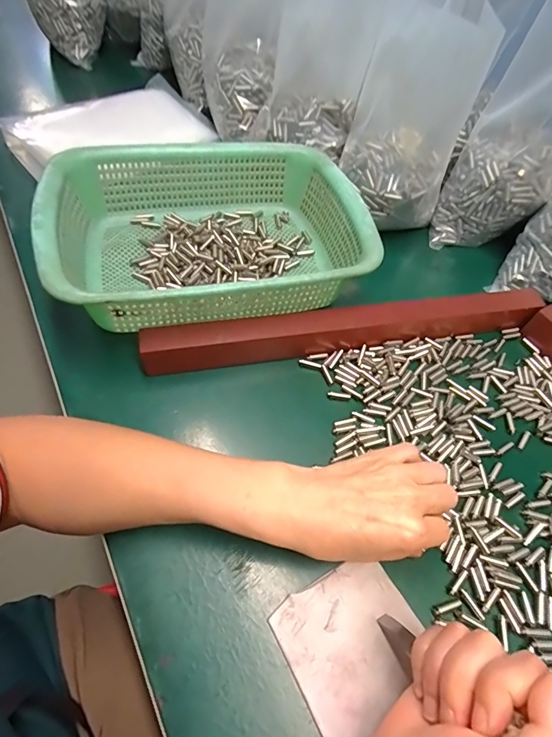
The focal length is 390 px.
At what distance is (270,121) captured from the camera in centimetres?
46.0

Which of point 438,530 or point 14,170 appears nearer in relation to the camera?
point 438,530

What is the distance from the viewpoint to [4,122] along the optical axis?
49.2cm

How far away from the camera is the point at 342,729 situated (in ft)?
0.74

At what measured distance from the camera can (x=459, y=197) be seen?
18.21 inches

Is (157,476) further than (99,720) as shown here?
No

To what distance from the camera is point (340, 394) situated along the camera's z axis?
13.95 inches

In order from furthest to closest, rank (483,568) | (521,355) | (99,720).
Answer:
(521,355) → (99,720) → (483,568)

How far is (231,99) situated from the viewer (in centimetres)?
51.7

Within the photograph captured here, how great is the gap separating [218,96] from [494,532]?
0.60m

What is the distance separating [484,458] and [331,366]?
0.15 metres

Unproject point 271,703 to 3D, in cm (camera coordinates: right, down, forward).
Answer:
(-0.3, 20.1, 23.4)

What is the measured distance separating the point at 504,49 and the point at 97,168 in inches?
17.54

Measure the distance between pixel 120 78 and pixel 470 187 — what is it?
698 mm

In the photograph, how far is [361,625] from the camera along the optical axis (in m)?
0.26

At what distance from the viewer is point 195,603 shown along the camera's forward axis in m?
0.26

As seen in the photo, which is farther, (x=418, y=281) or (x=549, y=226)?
(x=418, y=281)

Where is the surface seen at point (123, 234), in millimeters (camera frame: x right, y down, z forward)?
(-168, -147, 428)

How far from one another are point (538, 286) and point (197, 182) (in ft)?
1.32

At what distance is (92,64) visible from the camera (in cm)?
66.4

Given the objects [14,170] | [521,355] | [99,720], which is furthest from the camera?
[14,170]

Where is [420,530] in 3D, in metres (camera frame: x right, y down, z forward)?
(0.086, 0.096, 0.231)
